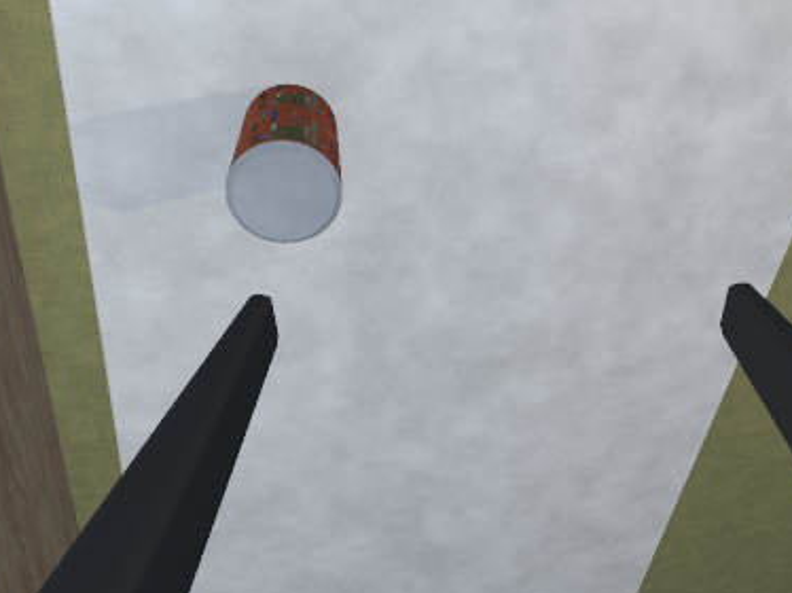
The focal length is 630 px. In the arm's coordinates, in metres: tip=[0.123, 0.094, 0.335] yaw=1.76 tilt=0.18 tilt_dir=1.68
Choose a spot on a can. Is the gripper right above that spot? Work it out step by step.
Can: at (286, 166)
Spot straight below the gripper: (373, 12)
Error right in the image ≈ -0.063 m
Error up in the image ≈ -0.059 m
Image right, in the arm's axes = (cos(yaw), sin(yaw)) = (cos(1.76), sin(1.76)) = (-0.188, 0.982)
Image up, in the arm's axes = (-sin(yaw), cos(yaw)) = (-0.982, -0.188)
Move = error right × image right + error up × image up = -0.063 × (-0.188, 0.982) + (-0.059) × (-0.982, -0.188) = (0.070, -0.051) m
Goal = tip + move = (0.123, 0.094) + (0.070, -0.051) = (0.193, 0.043) m
Length of the move = √(0.070² + (-0.051)²) = 0.087 m
Lined up (within 0.02 m)? 0.087 ≥ 0.02, so no
